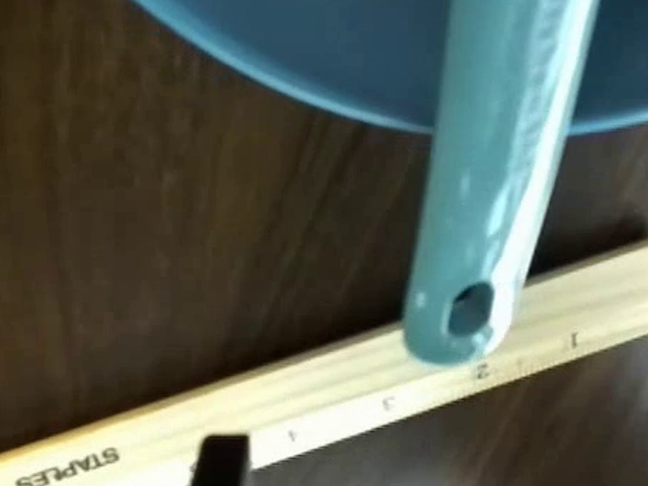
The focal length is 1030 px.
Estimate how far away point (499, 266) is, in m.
0.156
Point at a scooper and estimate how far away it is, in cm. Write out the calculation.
Pixel: (518, 119)
Endpoints: (439, 90), (573, 115)
Apparent size = √((573 − 439)² + (115 − 90)²) = 136 px
Physical size ≈ 1.9 cm
Distance from the camera = focal length × physical size ÷ apparent size = 1030 × 1.9 ÷ 136 = 14.4 cm
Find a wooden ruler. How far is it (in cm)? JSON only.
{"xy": [51, 468], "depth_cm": 24.4}
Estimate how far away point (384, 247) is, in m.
0.238
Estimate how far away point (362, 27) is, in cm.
14.8
